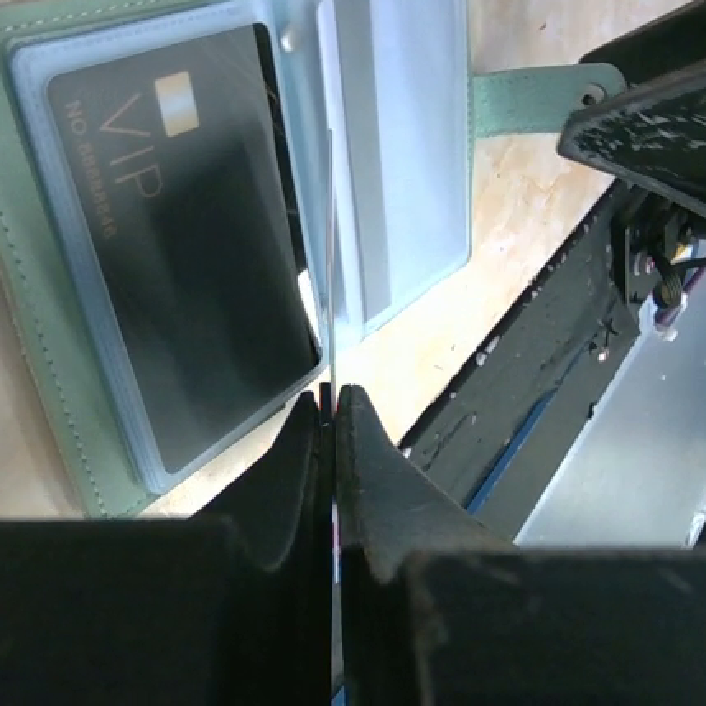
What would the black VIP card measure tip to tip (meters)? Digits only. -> 0.084
